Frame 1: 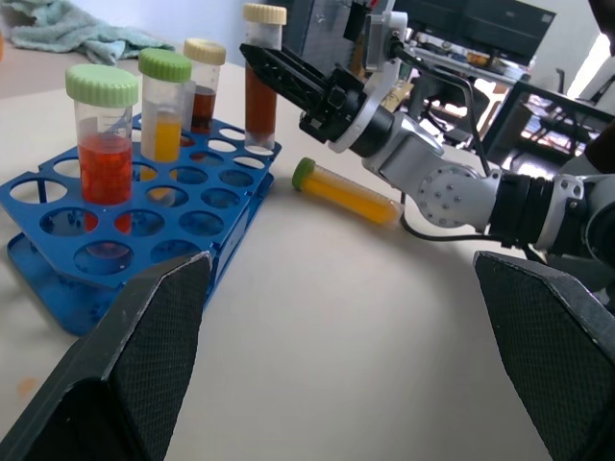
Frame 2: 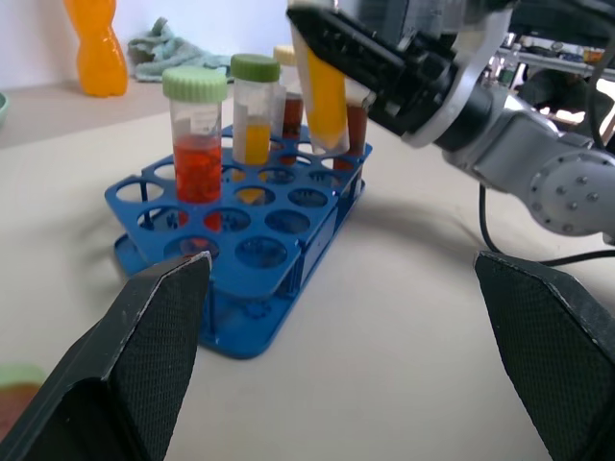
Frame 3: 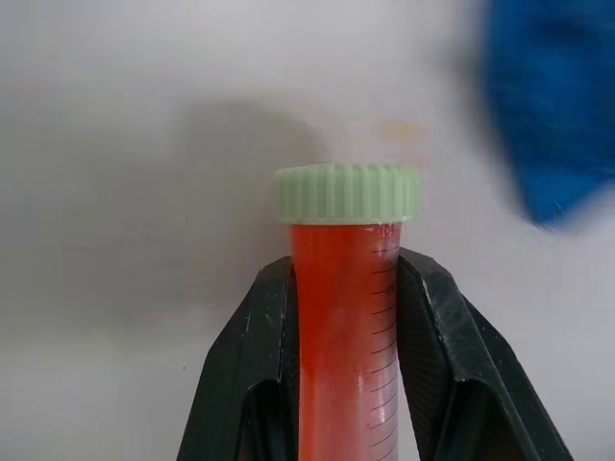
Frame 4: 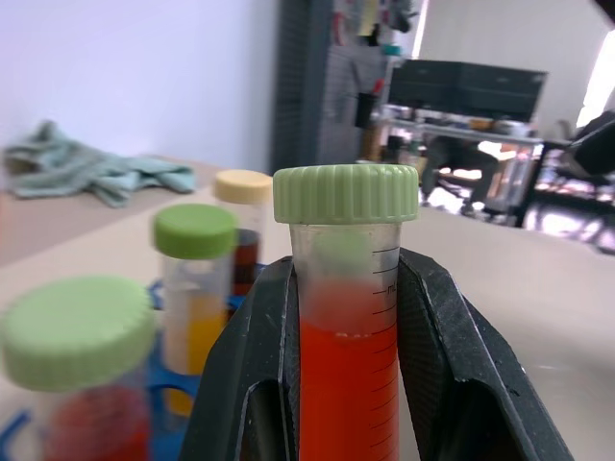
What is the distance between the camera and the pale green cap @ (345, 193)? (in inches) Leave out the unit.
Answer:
3.1
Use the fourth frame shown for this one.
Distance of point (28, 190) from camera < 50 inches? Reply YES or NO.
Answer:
YES.
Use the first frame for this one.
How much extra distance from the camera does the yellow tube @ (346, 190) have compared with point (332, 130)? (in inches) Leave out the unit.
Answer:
2.4
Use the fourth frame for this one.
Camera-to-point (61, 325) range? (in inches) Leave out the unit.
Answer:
3.6
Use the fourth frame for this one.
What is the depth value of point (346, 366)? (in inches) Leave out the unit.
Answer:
3.4
